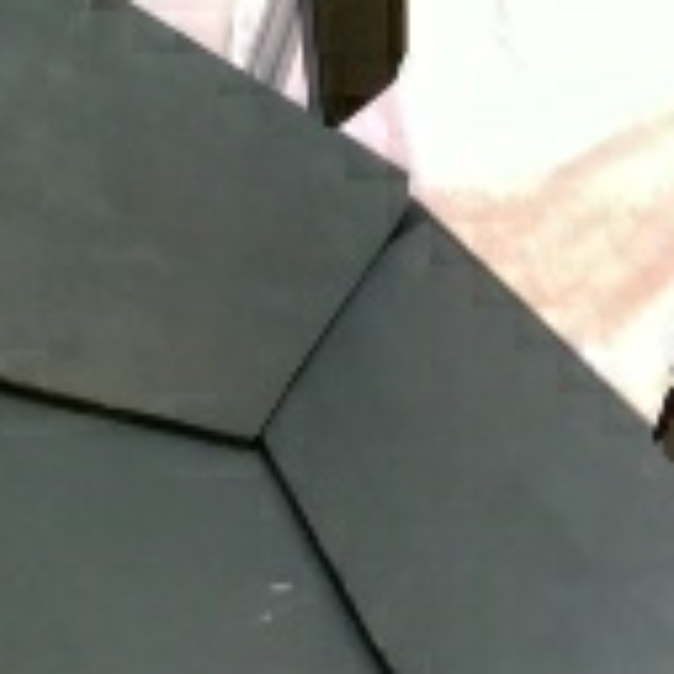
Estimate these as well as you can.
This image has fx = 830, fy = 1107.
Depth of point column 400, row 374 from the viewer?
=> Somewhere near 58.7 cm.
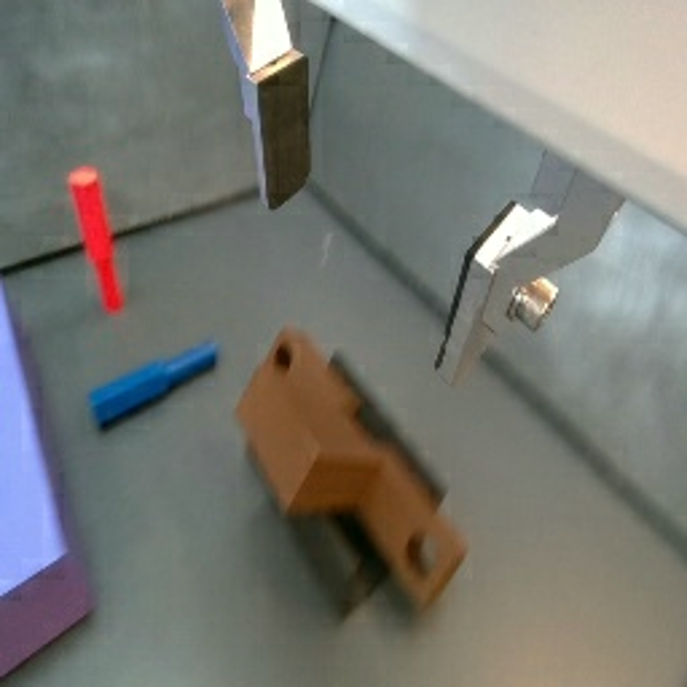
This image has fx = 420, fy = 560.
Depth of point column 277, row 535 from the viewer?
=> Somewhere near 28.5 cm.
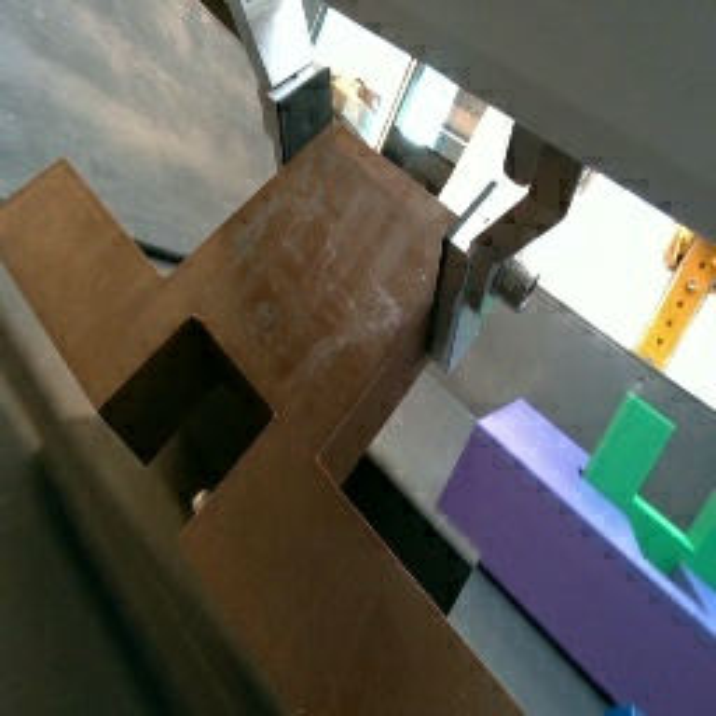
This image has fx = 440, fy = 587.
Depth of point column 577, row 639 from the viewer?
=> Somewhere near 22.4 cm.
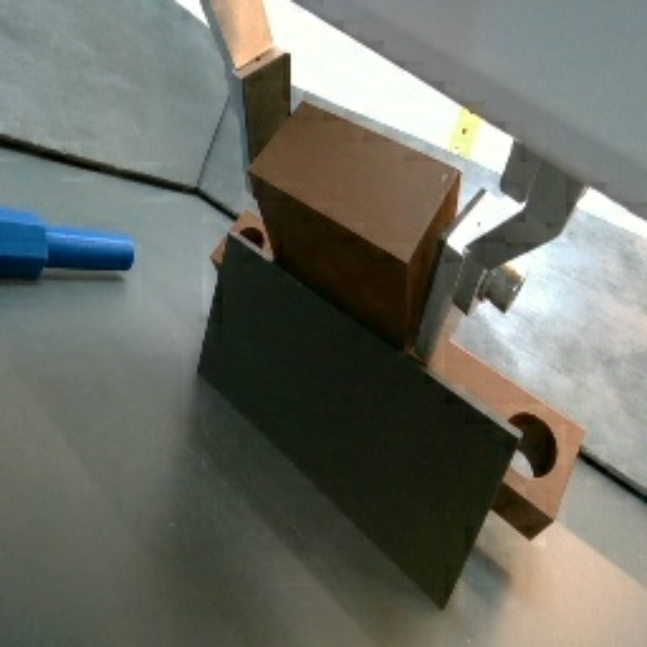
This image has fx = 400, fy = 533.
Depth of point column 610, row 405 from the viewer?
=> Somewhere near 30.9 cm.
